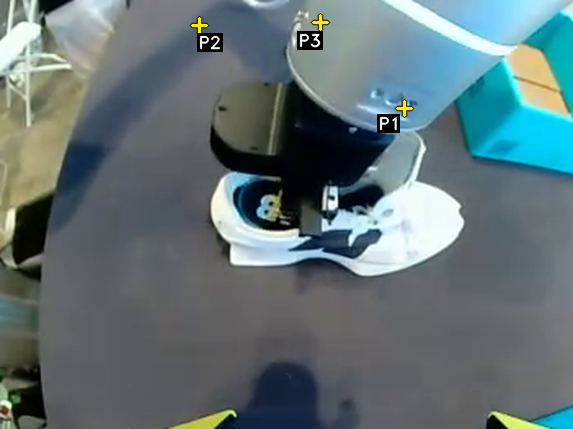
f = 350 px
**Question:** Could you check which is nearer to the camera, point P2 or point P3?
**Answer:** Point P3 is nearer the lens.

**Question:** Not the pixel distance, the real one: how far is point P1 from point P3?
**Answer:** Around 2.3 inches.

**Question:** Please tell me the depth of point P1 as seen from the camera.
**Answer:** It's 6.0 inches away.

